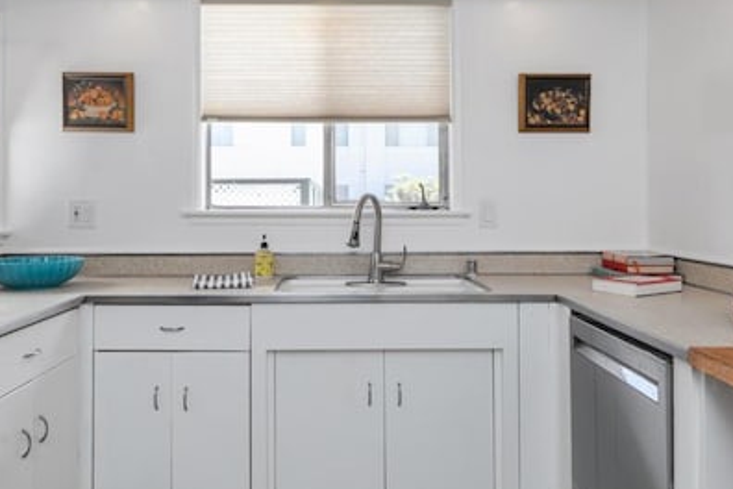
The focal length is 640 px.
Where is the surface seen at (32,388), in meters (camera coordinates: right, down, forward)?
(-0.97, 0.41, 1.88)

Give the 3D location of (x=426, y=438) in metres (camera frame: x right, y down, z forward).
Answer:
(0.21, 0.67, 2.26)

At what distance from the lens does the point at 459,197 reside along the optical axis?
277cm

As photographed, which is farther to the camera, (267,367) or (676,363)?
(267,367)

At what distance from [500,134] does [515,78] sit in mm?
253

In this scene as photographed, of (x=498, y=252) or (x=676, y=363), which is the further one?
(x=498, y=252)

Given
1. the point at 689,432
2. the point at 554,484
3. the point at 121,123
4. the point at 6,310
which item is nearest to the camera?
the point at 689,432

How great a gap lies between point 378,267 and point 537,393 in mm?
798

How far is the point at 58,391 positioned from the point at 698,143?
2398mm

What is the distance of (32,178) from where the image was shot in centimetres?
274

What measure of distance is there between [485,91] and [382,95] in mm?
457

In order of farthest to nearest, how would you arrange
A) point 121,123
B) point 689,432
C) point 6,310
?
point 121,123 → point 6,310 → point 689,432

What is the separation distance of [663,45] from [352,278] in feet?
5.37

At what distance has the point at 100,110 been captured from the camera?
2.71 meters

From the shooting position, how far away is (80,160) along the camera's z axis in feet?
9.01

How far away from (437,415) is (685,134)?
56.8 inches

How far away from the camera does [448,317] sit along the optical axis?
2.22 metres

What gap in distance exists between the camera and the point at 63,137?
2.74 m

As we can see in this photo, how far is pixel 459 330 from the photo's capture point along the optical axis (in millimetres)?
2226

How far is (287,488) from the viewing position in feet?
7.42

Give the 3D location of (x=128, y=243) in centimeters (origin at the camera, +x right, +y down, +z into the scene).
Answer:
(-103, -1, 277)

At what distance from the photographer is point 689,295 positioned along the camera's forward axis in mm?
2169

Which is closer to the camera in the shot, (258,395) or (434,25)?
(258,395)
